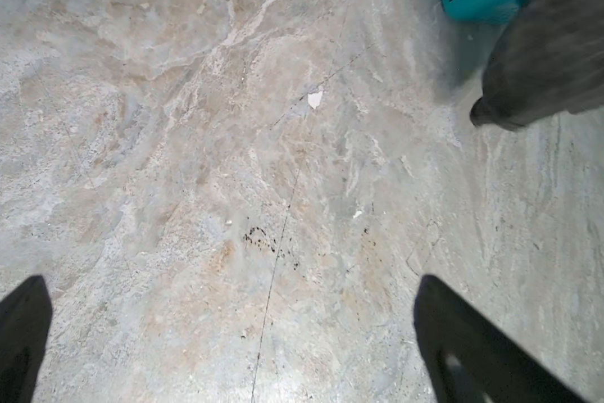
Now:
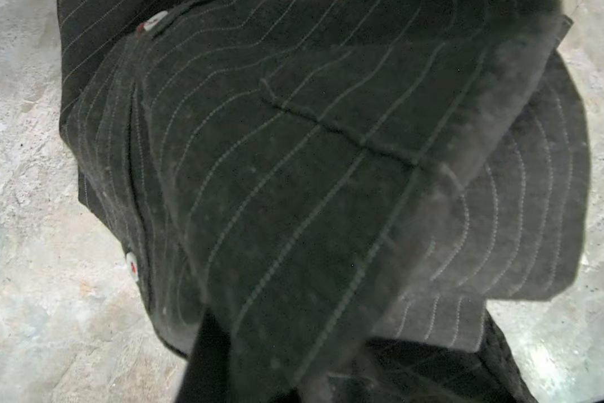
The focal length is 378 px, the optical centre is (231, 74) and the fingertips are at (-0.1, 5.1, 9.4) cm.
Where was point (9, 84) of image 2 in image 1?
[46, 272]
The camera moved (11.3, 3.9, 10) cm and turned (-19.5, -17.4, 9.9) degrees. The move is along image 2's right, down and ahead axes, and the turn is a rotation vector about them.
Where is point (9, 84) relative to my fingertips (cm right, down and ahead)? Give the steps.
In image 1: (46, 272)
Lens distortion: small
Corrected for the turn = (46, 272) rotated by (19.5, 17.4, -9.9) degrees = (205, 133)
Shift in x = 205 - 9 = 196 px
Pixels from centre = 205 - 231 = -26 px
Depth = (focal length * move right - pixels from centre * move ahead) / shift = (378 * 11.3 - (-26) * 10) / 196 = (4271.4 - (-260)) / 196 = 4531.4 / 196 = 23.1 cm
Right of the camera = (x - centre x) * depth / focal length = (9 - 231) * 23.1 / 378 = -13.6 cm
Down from the camera = (y - centre y) * depth / focal length = (84 - 74) * 23.1 / 378 = 0.6 cm
Offset = (right, down, depth) - fingertips = (-13.6, 0.6, 23.1) - (-0.1, 5.1, 9.4) = (-13.5, -4.5, 13.7) cm
Would the fingertips close on that exact spot? no
